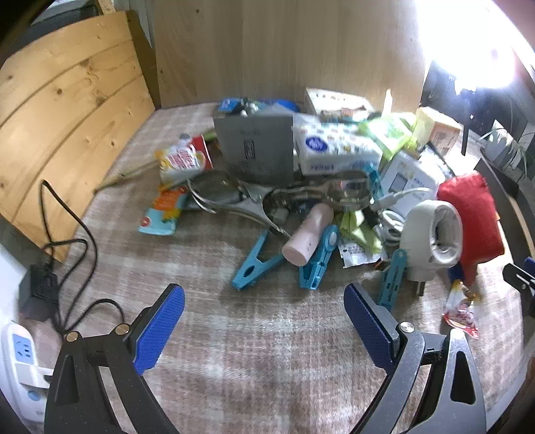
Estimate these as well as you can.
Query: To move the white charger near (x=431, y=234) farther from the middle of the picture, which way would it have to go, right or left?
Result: Right.
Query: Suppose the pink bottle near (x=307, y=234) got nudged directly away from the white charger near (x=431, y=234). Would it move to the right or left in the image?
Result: Left.
